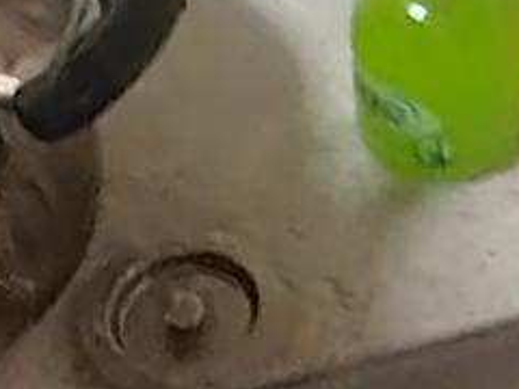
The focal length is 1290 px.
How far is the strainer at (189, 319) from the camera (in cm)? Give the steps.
Opposite edges: (98, 317), (259, 316)
Physical size ≈ 6.8 cm
Size in the image = sqrt((259 - 98)^2 + (317 - 316)^2) = 161 px
Depth = focal length * physical size / size in the image = 1290 * 6.8 / 161 = 54.5 cm
